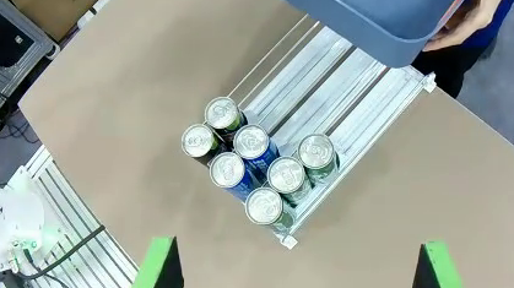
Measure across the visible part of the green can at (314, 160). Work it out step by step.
True size ~ 4.5 cm
Edges: (304, 166), (333, 151)
Size in the image = sqrt((333 - 304)**2 + (166 - 151)**2) = 33 px
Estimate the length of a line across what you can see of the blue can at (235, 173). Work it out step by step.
True size ~ 4.5 cm
Edges: (222, 186), (245, 164)
Size in the image = sqrt((245 - 222)**2 + (186 - 164)**2) = 32 px
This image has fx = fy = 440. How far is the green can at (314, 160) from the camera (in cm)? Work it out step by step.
Depth = focal length * true size / size in the image = 440 * 4.5 / 33 = 60.0 cm
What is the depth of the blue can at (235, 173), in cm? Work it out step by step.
Depth = focal length * true size / size in the image = 440 * 4.5 / 32 = 61.9 cm
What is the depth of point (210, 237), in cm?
73.5
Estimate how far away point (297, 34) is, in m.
0.83
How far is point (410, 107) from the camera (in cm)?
75.0
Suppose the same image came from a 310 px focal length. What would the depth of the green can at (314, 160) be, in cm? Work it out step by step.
Depth = focal length * true size / size in the image = 310 * 4.5 / 33 = 42.3 cm
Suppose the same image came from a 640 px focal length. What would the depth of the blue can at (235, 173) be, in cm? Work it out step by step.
Depth = focal length * true size / size in the image = 640 * 4.5 / 32 = 90.0 cm
